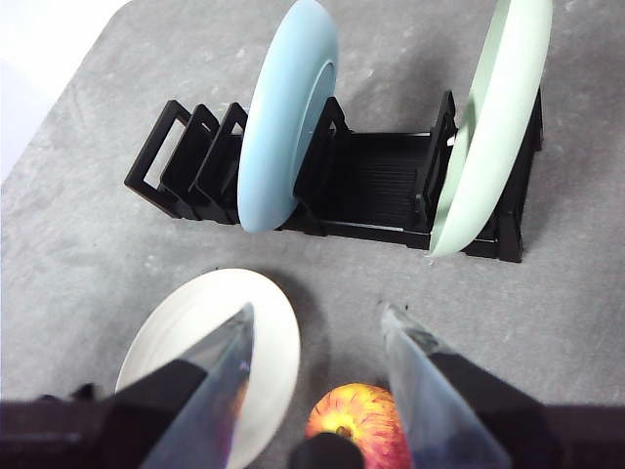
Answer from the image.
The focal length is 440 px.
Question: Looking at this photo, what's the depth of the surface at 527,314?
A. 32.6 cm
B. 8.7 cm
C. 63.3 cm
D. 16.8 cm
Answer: A.

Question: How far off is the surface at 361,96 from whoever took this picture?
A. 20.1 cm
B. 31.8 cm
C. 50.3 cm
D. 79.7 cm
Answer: C.

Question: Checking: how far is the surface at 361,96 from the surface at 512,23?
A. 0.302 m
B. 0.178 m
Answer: A.

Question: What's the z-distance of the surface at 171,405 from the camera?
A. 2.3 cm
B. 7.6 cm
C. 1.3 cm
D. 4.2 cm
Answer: B.

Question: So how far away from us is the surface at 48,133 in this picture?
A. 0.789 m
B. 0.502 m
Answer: A.

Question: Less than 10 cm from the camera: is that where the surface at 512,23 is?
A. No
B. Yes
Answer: A.

